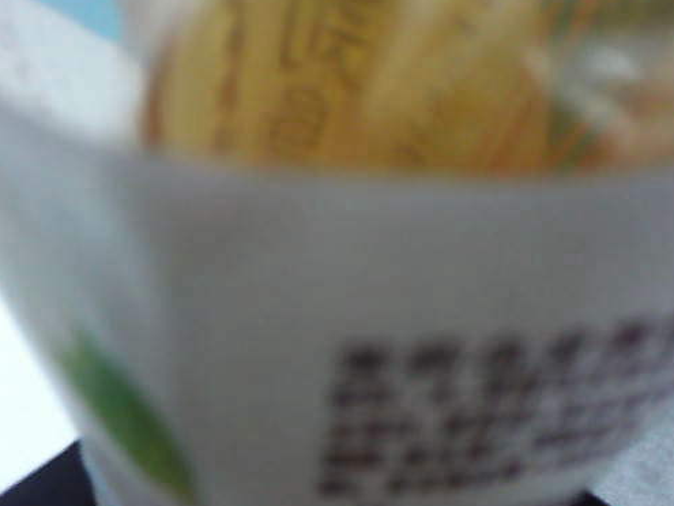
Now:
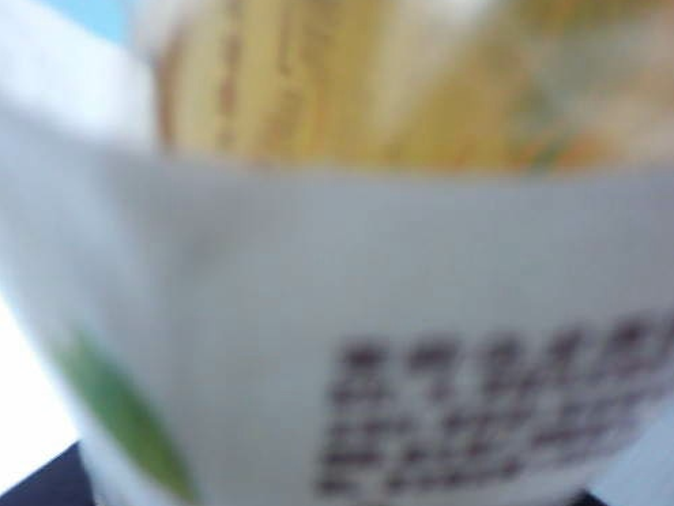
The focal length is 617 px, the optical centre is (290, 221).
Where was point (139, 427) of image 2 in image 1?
on the gripper
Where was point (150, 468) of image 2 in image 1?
on the gripper
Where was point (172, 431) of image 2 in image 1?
on the gripper
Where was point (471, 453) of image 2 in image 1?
on the gripper
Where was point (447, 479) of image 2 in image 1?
on the gripper
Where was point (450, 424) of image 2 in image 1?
on the gripper
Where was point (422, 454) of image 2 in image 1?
on the gripper
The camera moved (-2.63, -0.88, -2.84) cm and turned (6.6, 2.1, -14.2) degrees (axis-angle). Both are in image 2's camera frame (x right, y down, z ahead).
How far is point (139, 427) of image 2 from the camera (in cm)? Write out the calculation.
Match in image 1: it moves with the camera, so can't triangulate
Depth ≈ 9.2 cm
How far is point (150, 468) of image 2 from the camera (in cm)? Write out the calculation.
Match in image 1: it moves with the camera, so can't triangulate
Depth ≈ 8.9 cm
